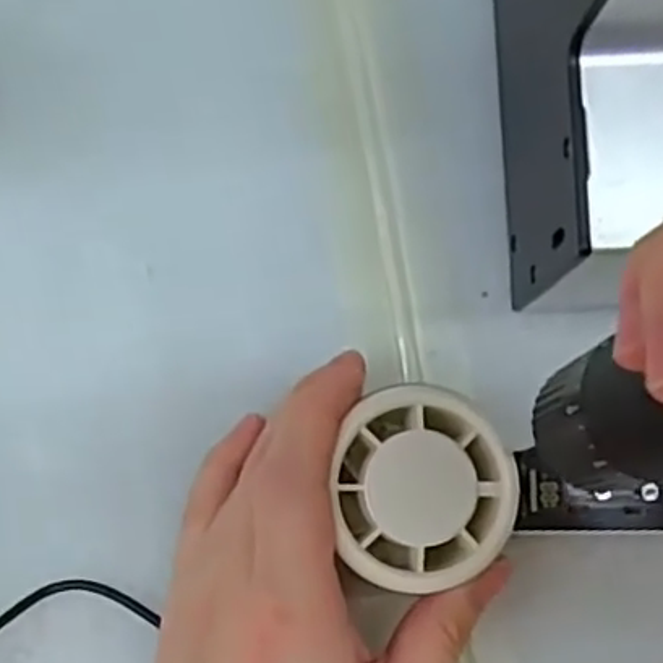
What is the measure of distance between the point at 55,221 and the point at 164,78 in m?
0.062

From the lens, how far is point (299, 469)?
0.245 metres

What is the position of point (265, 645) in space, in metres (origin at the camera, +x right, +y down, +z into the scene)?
(-0.017, 0.082, 0.234)

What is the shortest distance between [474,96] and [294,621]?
19.2cm

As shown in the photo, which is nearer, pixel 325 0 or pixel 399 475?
pixel 399 475

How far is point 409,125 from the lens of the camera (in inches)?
13.12

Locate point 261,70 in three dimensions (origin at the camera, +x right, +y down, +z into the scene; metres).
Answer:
(-0.024, -0.087, 0.342)

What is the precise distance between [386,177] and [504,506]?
124 millimetres

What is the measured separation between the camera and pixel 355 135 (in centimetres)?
33.2

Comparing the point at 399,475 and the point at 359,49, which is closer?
the point at 399,475

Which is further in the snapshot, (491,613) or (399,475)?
(491,613)

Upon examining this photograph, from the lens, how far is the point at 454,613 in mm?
263

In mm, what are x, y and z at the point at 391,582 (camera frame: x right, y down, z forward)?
(16, 68, 249)

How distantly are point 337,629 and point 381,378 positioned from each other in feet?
0.333

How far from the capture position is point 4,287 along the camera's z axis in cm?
32.2

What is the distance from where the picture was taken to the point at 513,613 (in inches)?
12.28

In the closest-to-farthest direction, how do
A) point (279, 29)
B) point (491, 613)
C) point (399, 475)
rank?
point (399, 475) < point (491, 613) < point (279, 29)

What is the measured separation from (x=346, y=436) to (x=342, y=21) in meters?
0.159

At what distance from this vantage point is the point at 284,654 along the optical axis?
23.2 centimetres

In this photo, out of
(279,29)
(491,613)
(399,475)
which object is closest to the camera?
(399,475)

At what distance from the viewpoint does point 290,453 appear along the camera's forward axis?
0.246 m

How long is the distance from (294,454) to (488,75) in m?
0.160

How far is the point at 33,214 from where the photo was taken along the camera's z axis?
1.088 ft
